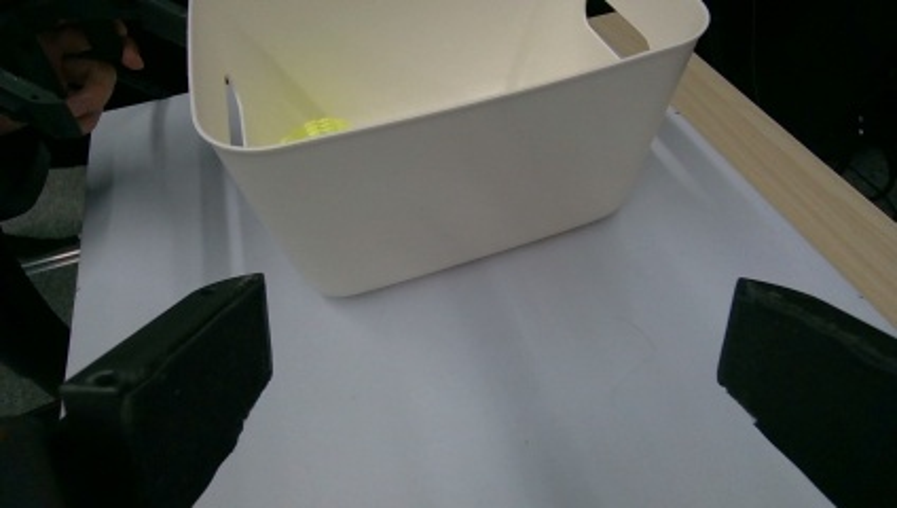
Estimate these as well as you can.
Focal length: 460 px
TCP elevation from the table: 18.0 cm
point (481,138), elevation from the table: 12.5 cm
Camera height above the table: 27.8 cm
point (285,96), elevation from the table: 5.7 cm
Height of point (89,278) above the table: 0.0 cm
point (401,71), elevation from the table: 4.6 cm
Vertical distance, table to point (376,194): 10.4 cm
